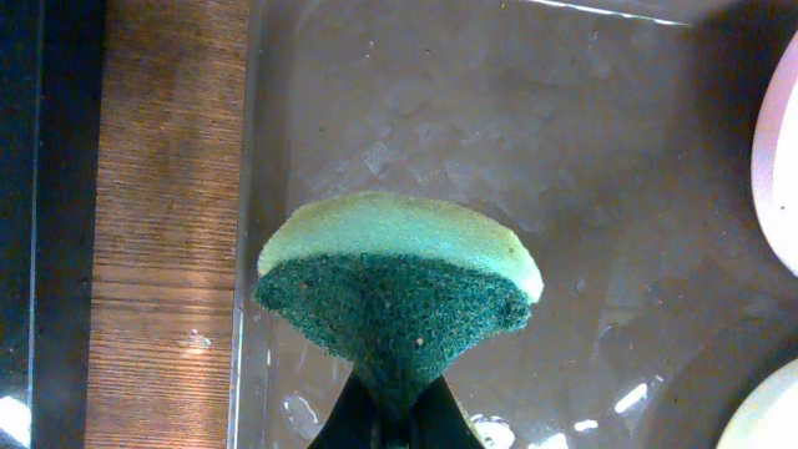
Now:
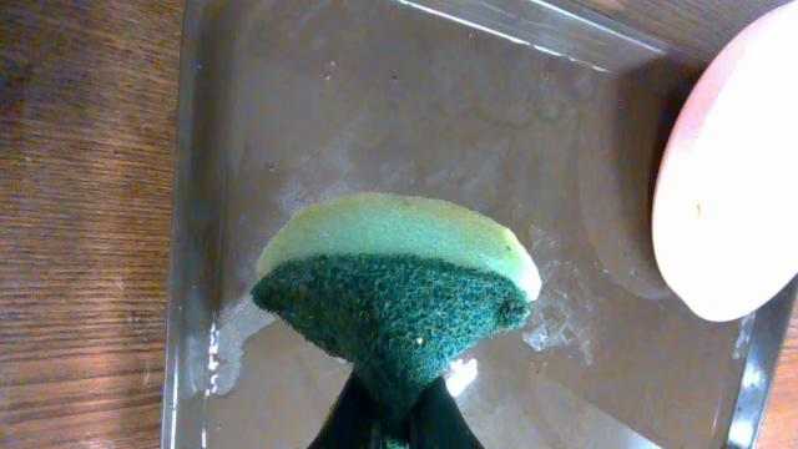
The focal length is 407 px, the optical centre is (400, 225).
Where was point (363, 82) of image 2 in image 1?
[398, 57]
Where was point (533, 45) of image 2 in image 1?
[575, 6]
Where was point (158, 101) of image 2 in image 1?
[241, 83]
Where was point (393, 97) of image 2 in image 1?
[427, 68]
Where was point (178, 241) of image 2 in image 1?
[253, 189]
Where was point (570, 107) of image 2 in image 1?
[627, 65]
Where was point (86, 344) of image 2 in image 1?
[193, 262]
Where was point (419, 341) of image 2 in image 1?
moved
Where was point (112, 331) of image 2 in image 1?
[209, 255]
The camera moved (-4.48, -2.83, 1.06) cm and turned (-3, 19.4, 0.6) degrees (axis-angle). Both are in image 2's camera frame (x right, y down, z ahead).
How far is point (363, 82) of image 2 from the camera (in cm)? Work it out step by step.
In image 1: (398, 57)
Lens distortion: small
Corrected for the turn = (398, 57) rotated by (3, -19.4, -0.6) degrees = (250, 20)
Disparity in x = 250 − 363 = -113 px
Pixels from centre = 250 − 400 = -150 px
Depth = (focal length × move right − pixels from centre × move ahead) / disparity = (407 × (-4.48) − (-150) × 1.06) / (-113) = (-1823.36 − (-159)) / (-113) = -1664.36 / (-113) = 14.7 cm
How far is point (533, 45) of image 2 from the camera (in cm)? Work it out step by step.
In image 1: (575, 6)
Lens distortion: small
Corrected for the turn = (575, 6) rotated by (3, -19.4, -0.6) degrees = (428, -4)
Disparity in x = 428 − 533 = -105 px
Pixels from centre = 428 − 400 = 28 px
Depth = (focal length × move right − pixels from centre × move ahead) / disparity = (407 × (-4.48) − 28 × 1.06) / (-105) = (-1823.36 − 29.68) / (-105) = -1853.04 / (-105) = 17.6 cm
